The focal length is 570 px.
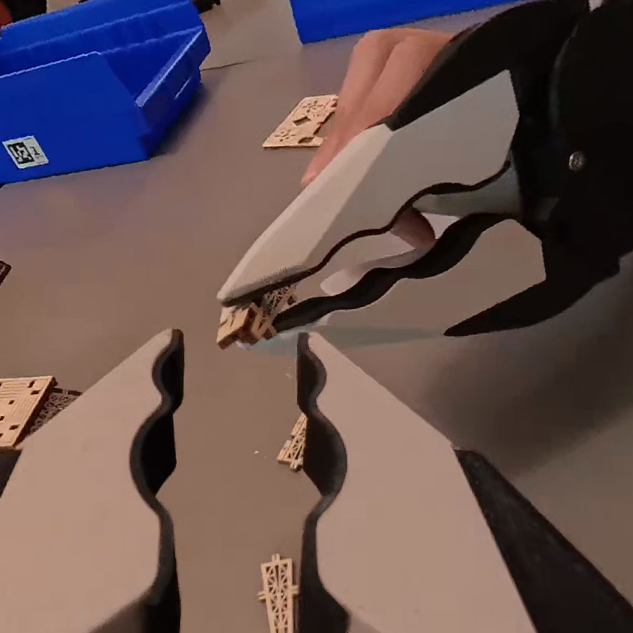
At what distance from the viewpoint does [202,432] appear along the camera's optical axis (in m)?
0.288

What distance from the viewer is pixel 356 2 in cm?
68.9

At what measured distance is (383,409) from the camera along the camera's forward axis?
0.351ft

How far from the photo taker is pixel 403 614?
67 mm

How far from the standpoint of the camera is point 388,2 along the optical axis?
2.245 ft

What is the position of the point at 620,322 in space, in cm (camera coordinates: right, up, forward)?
(14.2, -0.7, 29.7)

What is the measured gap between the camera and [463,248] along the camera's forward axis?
187 millimetres

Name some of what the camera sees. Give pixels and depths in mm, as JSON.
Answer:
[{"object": "grey desk", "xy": [79, 248], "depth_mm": 468}, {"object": "square wooden plate", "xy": [1, 409], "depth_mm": 275}]

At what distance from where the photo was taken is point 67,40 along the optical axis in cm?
69.9

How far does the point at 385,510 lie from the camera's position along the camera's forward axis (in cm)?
8.3

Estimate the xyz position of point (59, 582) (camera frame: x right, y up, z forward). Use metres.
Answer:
(-0.033, -0.034, 0.065)
